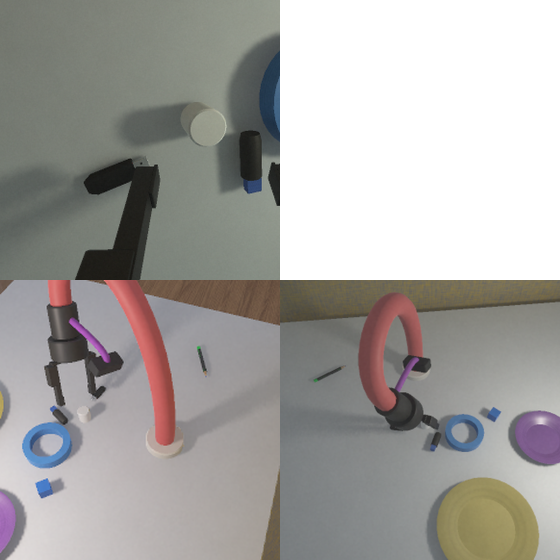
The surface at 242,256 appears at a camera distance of 23.7 centimetres.
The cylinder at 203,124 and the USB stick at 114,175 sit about 8.3 centimetres from each other.
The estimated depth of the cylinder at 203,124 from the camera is 15.6 centimetres.
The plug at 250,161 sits 18.3 centimetres from the camera.
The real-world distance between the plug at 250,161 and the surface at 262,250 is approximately 12.1 centimetres.
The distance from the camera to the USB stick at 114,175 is 19.6 centimetres.
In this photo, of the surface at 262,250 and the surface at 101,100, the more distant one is the surface at 262,250.
